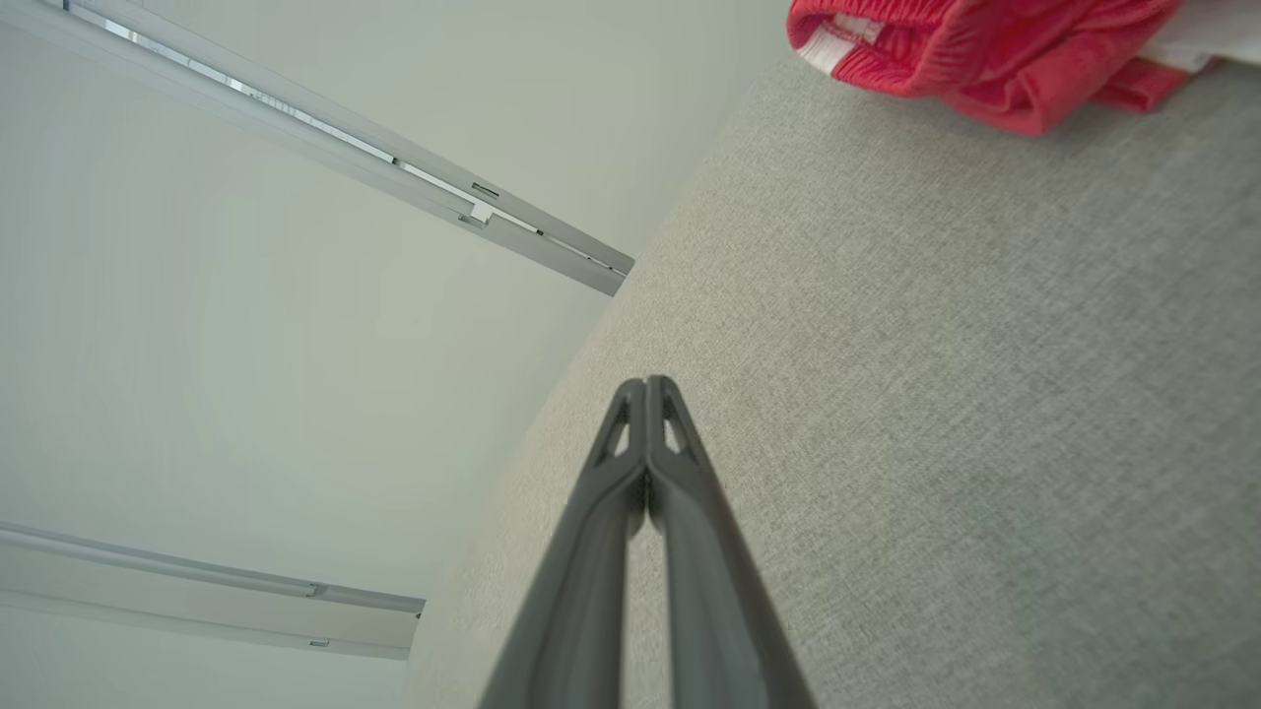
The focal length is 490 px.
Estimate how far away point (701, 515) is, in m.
0.068
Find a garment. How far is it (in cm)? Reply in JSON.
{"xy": [1013, 57], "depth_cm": 12.8}
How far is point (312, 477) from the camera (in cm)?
87.6
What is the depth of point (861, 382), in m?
0.169
